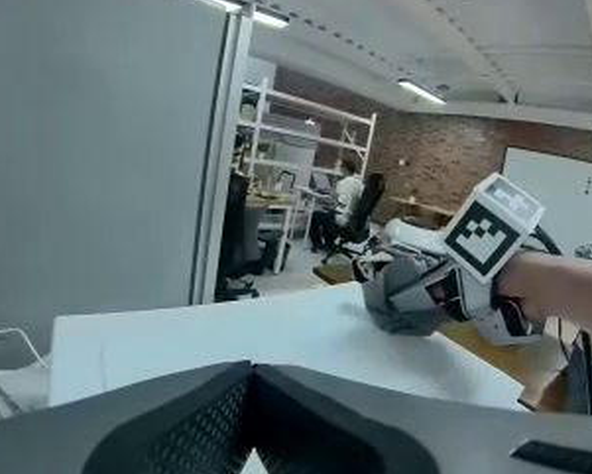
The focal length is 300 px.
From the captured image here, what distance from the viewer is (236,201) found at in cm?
162.3

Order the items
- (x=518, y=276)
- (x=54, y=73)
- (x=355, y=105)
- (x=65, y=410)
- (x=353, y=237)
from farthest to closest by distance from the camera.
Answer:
1. (x=355, y=105)
2. (x=353, y=237)
3. (x=54, y=73)
4. (x=518, y=276)
5. (x=65, y=410)

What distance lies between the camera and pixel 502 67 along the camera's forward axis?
127.73 inches

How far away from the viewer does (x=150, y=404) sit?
7.0 cm

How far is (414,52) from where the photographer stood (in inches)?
133.60

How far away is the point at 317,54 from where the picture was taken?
3.704 m

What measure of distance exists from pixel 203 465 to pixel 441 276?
0.302 m

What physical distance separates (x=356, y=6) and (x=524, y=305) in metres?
3.461

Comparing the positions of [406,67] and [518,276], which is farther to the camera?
[406,67]

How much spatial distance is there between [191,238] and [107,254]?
0.615ft

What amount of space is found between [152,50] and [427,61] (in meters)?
4.335

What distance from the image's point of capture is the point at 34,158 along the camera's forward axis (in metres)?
0.380

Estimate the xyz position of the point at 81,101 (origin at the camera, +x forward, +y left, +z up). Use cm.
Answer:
(40.3, 37.1, 23.2)

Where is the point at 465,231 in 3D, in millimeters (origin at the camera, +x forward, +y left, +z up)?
(270, -162, 3)

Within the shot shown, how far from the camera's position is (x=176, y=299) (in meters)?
0.652

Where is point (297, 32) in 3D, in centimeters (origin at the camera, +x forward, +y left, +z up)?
(327.6, -8.2, 260.2)

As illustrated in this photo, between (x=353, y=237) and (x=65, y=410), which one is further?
(x=353, y=237)

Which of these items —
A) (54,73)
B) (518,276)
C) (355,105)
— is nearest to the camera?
(518,276)

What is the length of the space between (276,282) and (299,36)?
311.1cm

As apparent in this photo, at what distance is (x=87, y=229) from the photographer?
0.478 m

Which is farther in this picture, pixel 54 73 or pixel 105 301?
pixel 105 301

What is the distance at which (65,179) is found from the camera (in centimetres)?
42.8

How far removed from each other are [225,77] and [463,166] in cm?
509.0
